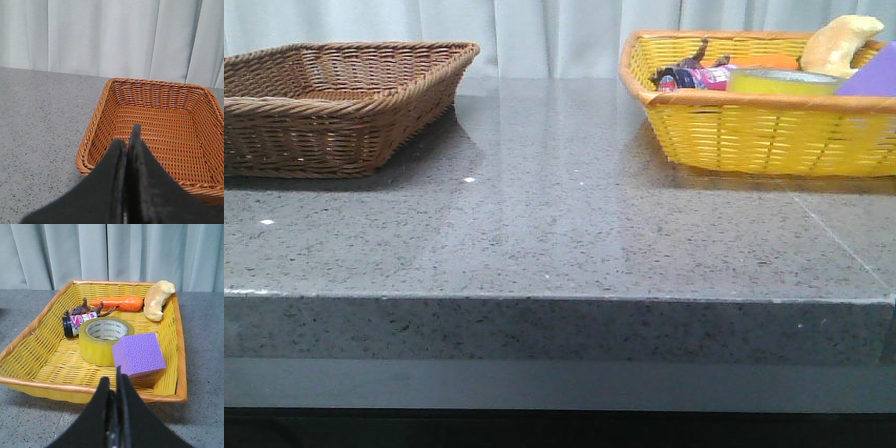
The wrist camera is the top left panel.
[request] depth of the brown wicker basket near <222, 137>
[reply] 420mm
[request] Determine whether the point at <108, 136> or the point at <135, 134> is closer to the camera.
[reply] the point at <135, 134>
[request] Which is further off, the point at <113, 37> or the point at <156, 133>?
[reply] the point at <113, 37>
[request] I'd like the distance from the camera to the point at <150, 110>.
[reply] 586mm
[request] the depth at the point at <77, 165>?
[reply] 322mm
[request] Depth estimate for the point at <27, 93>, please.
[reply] 652mm
